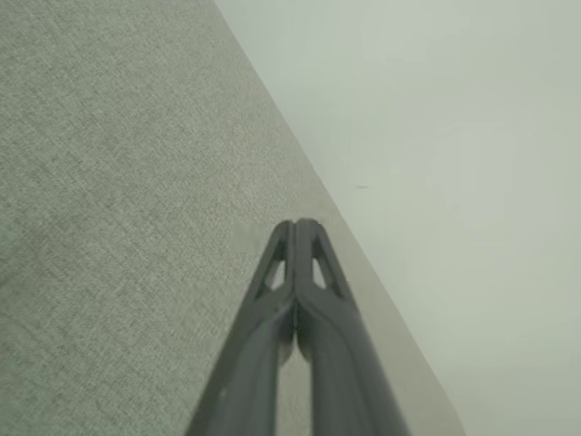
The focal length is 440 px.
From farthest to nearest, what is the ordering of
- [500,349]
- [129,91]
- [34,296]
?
[500,349]
[129,91]
[34,296]

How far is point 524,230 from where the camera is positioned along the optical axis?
0.681 m

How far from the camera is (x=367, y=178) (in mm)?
661

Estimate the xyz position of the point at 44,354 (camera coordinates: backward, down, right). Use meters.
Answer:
(-0.152, 0.049, -0.088)

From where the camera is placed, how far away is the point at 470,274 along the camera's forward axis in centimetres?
73.5

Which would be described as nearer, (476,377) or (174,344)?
(174,344)

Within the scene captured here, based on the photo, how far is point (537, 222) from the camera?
67.3cm

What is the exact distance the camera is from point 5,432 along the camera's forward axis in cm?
13.5

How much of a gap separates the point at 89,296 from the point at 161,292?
0.038m

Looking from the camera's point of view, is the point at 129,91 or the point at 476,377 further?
the point at 476,377

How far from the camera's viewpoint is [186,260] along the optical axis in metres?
0.230

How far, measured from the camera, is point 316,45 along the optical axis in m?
0.569

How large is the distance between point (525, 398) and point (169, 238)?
0.930m

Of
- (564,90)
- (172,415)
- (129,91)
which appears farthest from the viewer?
(564,90)

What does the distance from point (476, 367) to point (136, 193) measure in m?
0.831

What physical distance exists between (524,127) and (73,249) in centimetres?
60.8

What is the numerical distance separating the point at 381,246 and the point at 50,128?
60.1 cm

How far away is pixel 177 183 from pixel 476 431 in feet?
3.207

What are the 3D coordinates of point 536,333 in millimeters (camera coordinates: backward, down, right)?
(-787, 212, 453)

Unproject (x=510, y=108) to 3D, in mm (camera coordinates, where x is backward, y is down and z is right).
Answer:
(-587, -149, 299)

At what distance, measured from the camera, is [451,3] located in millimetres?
529

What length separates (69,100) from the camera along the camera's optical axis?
0.652ft

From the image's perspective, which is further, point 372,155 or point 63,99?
point 372,155
